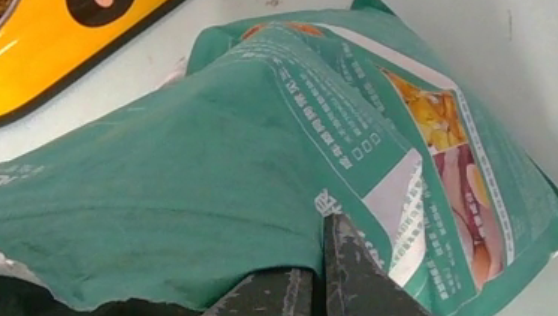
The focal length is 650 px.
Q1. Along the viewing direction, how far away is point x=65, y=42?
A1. ~478 millimetres

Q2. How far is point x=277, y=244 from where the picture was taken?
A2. ~121 millimetres

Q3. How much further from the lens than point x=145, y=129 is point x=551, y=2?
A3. ~320 millimetres

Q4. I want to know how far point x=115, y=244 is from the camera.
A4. ~122 millimetres

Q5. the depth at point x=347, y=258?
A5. ~110 millimetres

